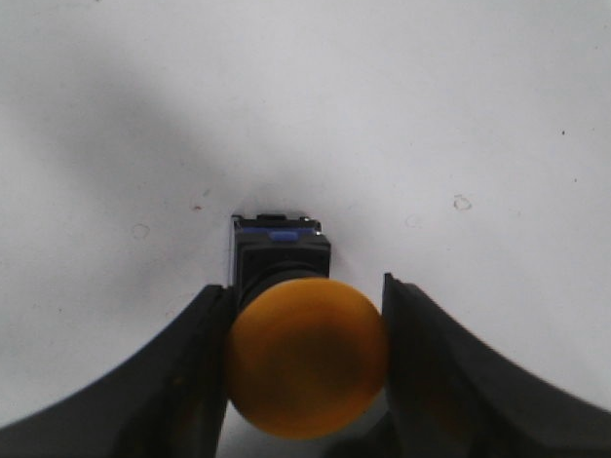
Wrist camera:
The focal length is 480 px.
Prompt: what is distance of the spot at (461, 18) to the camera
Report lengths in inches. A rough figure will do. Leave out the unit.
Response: 7

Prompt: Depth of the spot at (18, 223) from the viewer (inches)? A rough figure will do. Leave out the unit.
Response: 6

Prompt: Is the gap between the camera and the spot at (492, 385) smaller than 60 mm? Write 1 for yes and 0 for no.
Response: 0

